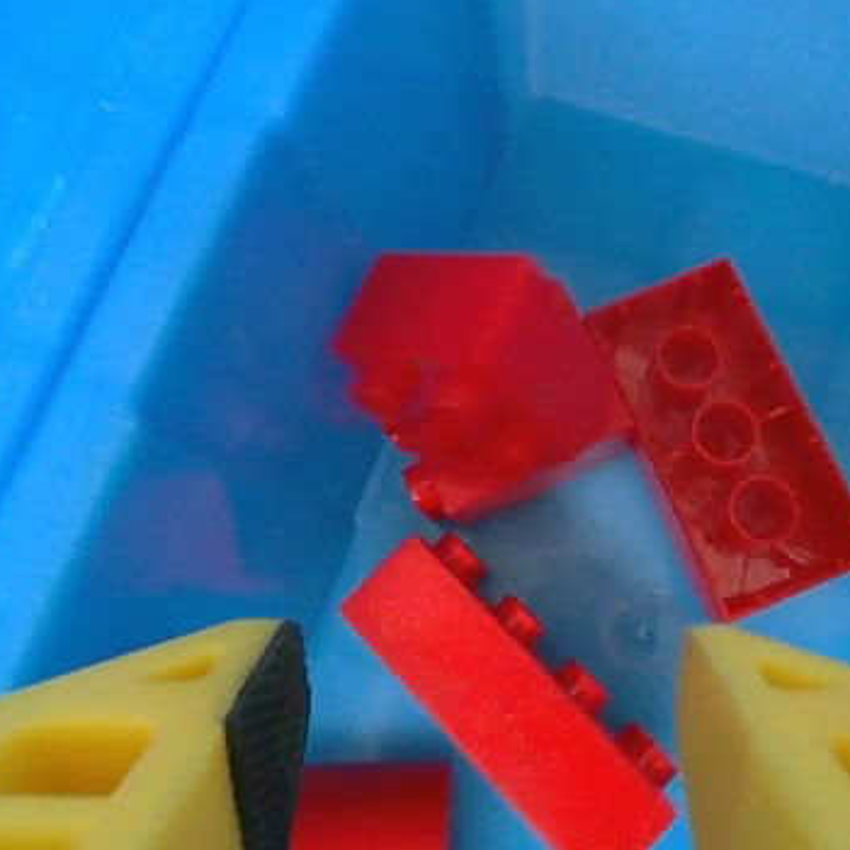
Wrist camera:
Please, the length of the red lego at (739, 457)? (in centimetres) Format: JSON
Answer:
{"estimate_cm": 6.2}
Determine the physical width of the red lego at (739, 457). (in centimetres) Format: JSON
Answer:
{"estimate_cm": 3.0}
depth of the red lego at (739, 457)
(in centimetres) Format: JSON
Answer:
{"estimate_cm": 17.6}
